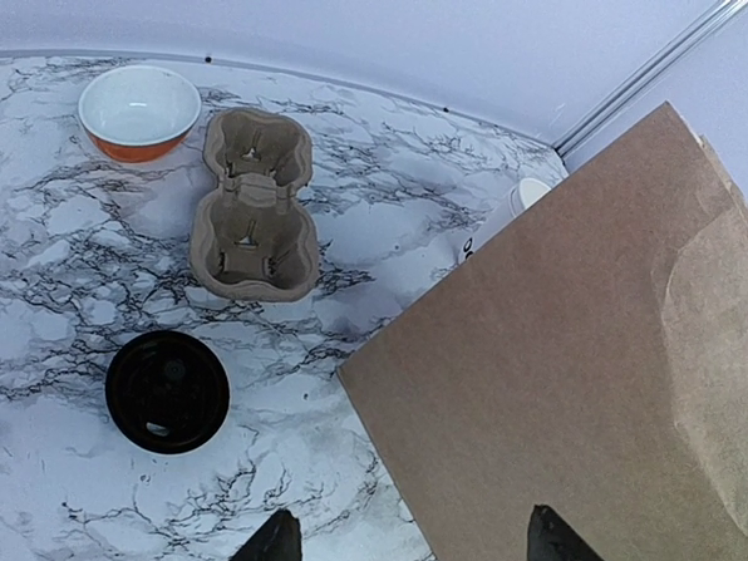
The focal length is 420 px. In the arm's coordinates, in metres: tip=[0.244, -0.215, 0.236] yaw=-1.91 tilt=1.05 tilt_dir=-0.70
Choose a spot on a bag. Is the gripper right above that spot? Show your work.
Bag: pixel (600, 370)
Where the gripper would land: (245, 520)
Error right in the picture ≈ 0.108 m
Error up in the picture ≈ 0.065 m
Picture right, in the arm's axes = (cos(yaw), sin(yaw)) = (cos(-1.91), sin(-1.91)) = (-0.333, -0.943)
Picture up, in the arm's axes = (-sin(yaw), cos(yaw)) = (0.943, -0.333)
Move = error right × picture right + error up × picture up = 0.108 × (-0.333, -0.943) + 0.065 × (0.943, -0.333) = (0.025, -0.123) m
Target = tip + move = (0.244, -0.215) + (0.025, -0.123) = (0.269, -0.338) m
Length of the move = √(0.025² + (-0.123)²) = 0.126 m
Lined up (within 0.02 m)? 0.126 ≥ 0.02, so no
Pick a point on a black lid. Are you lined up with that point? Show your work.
Black lid: pixel (166, 379)
Where the gripper would land: (245, 520)
Error right in the picture ≈ -0.073 m
Error up in the picture ≈ 0.092 m
Picture right, in the arm's axes = (cos(yaw), sin(yaw)) = (cos(-1.91), sin(-1.91)) = (-0.333, -0.943)
Picture up, in the arm's axes = (-sin(yaw), cos(yaw)) = (0.943, -0.333)
Move = error right × picture right + error up × picture up = -0.073 × (-0.333, -0.943) + 0.092 × (0.943, -0.333) = (0.111, 0.038) m
Target = tip + move = (0.244, -0.215) + (0.111, 0.038) = (0.355, -0.177) m
Length of the move = √(0.111² + 0.038²) = 0.117 m
Lined up (within 0.02 m)? 0.117 ≥ 0.02, so no
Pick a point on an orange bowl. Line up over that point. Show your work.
Orange bowl: pixel (138, 109)
Where the gripper would land: (245, 520)
Error right in the picture ≈ -0.185 m
Error up in the picture ≈ 0.333 m
Picture right, in the arm's axes = (cos(yaw), sin(yaw)) = (cos(-1.91), sin(-1.91)) = (-0.333, -0.943)
Picture up, in the arm's axes = (-sin(yaw), cos(yaw)) = (0.943, -0.333)
Move = error right × picture right + error up × picture up = -0.185 × (-0.333, -0.943) + 0.333 × (0.943, -0.333) = (0.376, 0.064) m
Target = tip + move = (0.244, -0.215) + (0.376, 0.064) = (0.620, -0.151) m
Length of the move = √(0.376² + 0.064²) = 0.381 m
Lined up before the move (within 0.02 m)? 0.381 ≥ 0.02, so no
